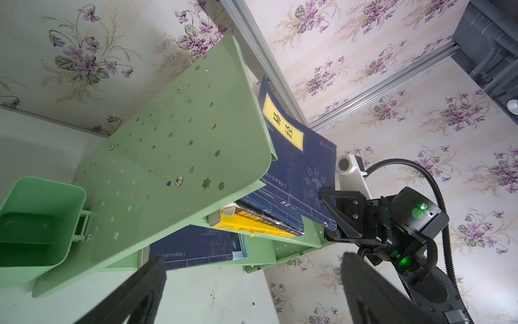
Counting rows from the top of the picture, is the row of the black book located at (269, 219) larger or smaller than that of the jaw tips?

Smaller

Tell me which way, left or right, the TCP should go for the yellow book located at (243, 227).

Left

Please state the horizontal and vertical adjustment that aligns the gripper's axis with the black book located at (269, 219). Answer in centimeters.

1.9 centimeters to the right and 7.0 centimeters down

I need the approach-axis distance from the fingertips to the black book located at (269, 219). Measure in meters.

0.104 meters

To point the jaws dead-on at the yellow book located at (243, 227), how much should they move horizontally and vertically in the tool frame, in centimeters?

1.1 centimeters to the left and 6.0 centimeters down

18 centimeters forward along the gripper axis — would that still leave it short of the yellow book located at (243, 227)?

No

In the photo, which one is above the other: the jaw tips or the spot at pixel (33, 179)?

The spot at pixel (33, 179)

